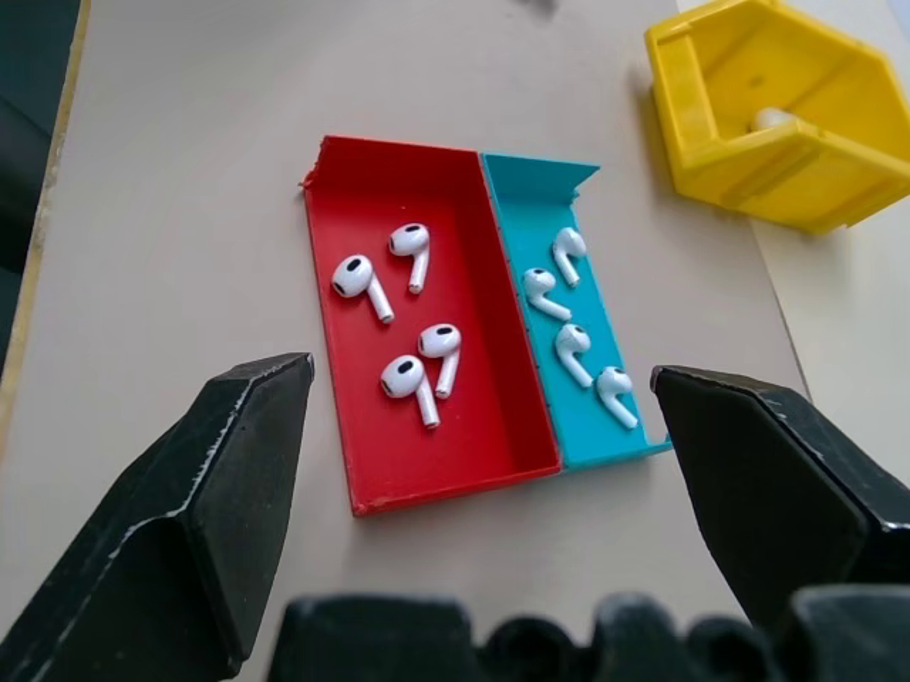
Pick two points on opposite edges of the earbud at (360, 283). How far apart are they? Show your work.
True size ≈ 3.0 cm
Endpoints: (340, 263), (393, 316)
Apparent size = sqrt((393 - 340)^2 + (316 - 263)^2) = 75 px
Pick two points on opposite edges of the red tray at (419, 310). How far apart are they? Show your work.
True size ≈ 7.9 cm
Endpoints: (326, 330), (514, 290)
Apparent size = sqrt((514 - 326)^2 + (330 - 290)^2) = 192 px
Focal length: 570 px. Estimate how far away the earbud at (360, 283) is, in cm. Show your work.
Distance = focal length * true size / apparent size = 570 * 3.0 / 75 = 22.8 cm
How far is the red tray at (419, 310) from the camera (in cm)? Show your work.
Distance = focal length * true size / apparent size = 570 * 7.9 / 192 = 23.5 cm
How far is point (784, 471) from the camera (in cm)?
6.8
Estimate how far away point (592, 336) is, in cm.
27.7
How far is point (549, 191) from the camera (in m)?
0.30
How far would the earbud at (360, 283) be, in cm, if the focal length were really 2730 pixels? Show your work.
Distance = focal length * true size / apparent size = 2730 * 3.0 / 75 = 109.2 cm
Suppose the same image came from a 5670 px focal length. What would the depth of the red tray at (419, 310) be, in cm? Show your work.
Distance = focal length * true size / apparent size = 5670 * 7.9 / 192 = 233.3 cm
